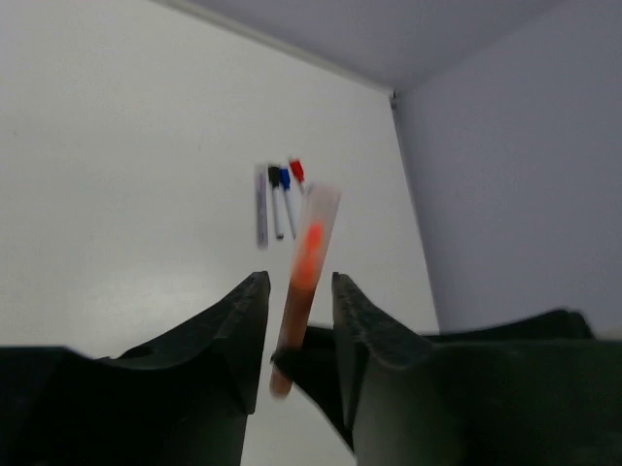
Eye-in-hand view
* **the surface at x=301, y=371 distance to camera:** 167 mm
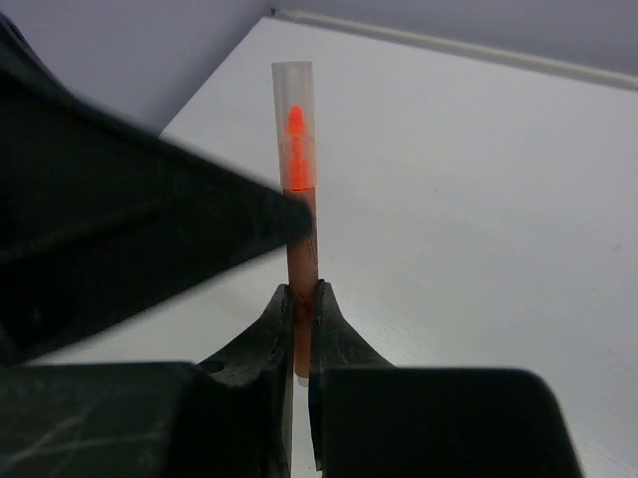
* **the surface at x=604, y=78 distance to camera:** 453 mm
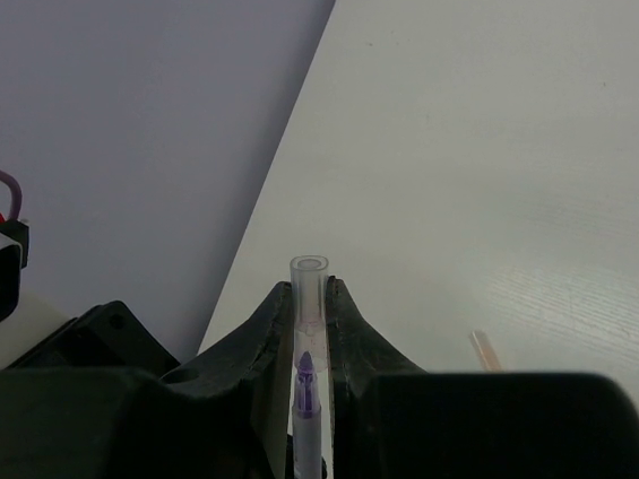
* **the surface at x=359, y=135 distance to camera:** 593 mm
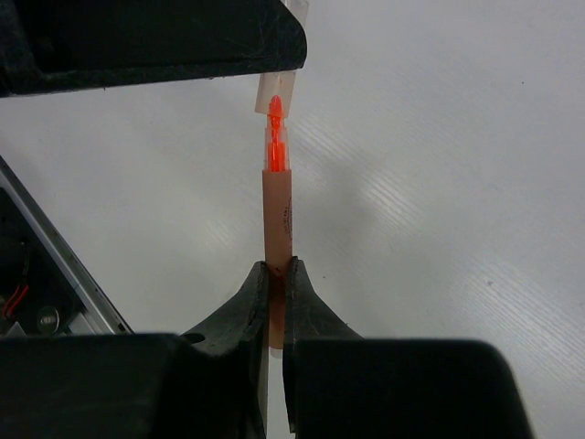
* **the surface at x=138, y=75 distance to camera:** 83 mm
